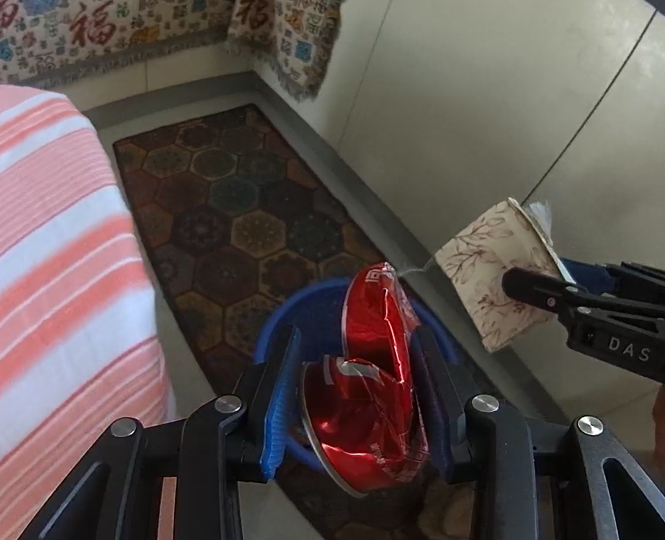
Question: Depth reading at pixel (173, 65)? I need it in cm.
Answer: 78 cm from the camera.

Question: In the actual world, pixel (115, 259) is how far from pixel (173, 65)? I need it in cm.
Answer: Approximately 86 cm.

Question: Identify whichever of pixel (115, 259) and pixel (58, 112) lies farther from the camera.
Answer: Pixel (58, 112), by depth.

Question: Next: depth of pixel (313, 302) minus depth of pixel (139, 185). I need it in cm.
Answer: Close to -30 cm.

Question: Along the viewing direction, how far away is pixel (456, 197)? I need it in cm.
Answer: Looks like 60 cm.

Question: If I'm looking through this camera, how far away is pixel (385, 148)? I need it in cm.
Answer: Depth: 68 cm.

